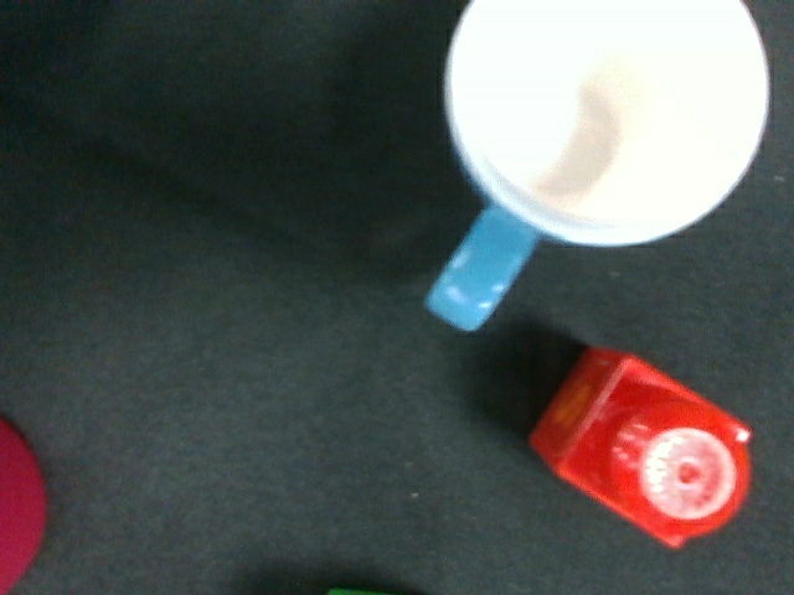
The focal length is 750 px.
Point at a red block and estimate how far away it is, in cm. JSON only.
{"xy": [645, 446], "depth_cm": 15.0}
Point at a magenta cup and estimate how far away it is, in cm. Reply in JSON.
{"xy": [15, 508], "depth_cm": 18.9}
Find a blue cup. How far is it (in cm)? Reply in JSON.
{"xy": [608, 112], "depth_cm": 19.5}
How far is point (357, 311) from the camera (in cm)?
20.6
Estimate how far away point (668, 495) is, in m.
0.147
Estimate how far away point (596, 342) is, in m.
0.205
